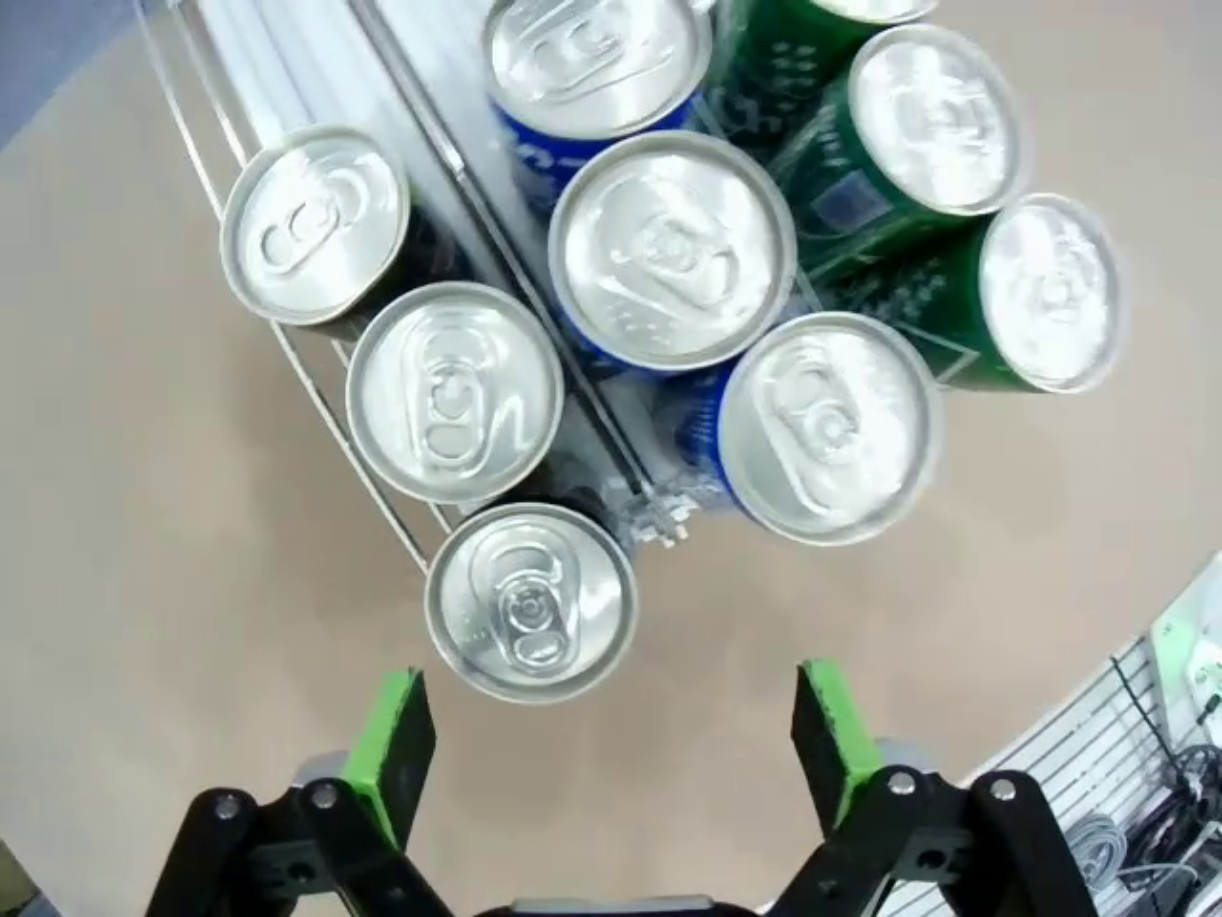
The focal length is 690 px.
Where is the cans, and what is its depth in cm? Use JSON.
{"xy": [669, 251], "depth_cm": 14.0}
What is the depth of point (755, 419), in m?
0.145
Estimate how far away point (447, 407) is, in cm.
15.8
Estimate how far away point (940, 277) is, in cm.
16.4
